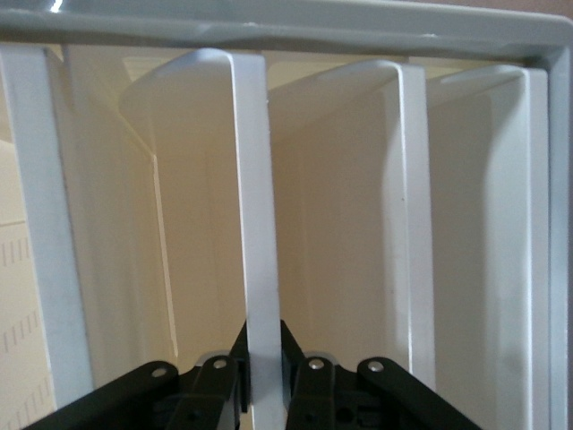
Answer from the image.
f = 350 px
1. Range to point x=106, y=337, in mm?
136 millimeters
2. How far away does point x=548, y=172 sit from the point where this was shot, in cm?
16.3 centimeters
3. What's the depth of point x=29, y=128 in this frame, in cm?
10.5 centimeters
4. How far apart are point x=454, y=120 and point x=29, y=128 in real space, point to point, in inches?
8.0 inches
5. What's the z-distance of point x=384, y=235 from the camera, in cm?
16.6 centimeters
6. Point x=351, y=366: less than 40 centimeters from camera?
Yes
